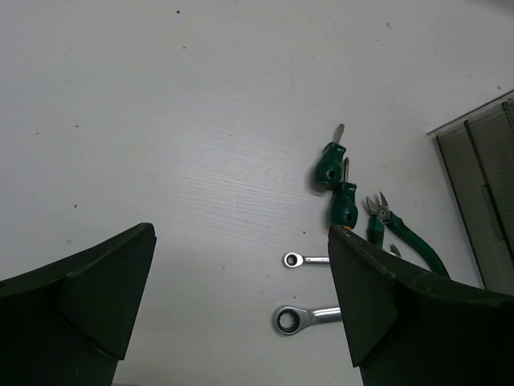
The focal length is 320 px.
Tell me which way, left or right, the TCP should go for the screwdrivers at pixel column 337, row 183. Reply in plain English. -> The side of the gripper that the screwdrivers at pixel column 337, row 183 is on is the right.
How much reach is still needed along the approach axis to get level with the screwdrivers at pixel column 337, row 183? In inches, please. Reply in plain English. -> Projected onto the approach axis, the distance from the fingertips to the screwdrivers at pixel column 337, row 183 comes to 7.0 in.
